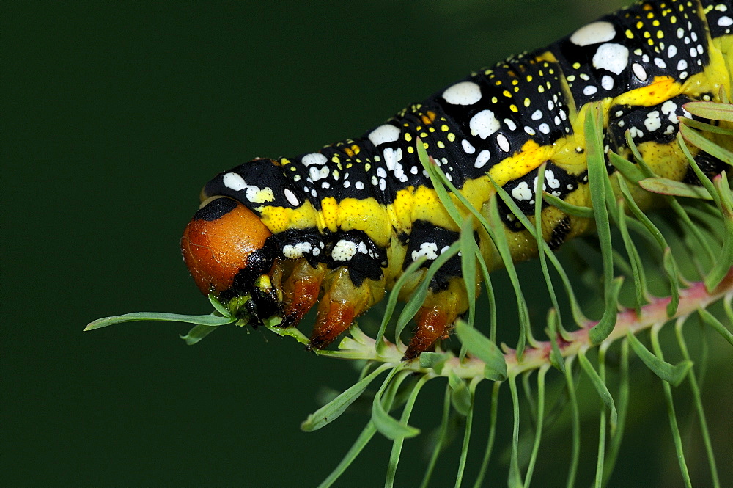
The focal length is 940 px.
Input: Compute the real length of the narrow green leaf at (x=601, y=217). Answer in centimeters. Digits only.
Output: 1.4
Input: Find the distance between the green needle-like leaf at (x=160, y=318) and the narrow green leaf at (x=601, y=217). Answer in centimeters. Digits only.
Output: 2.7
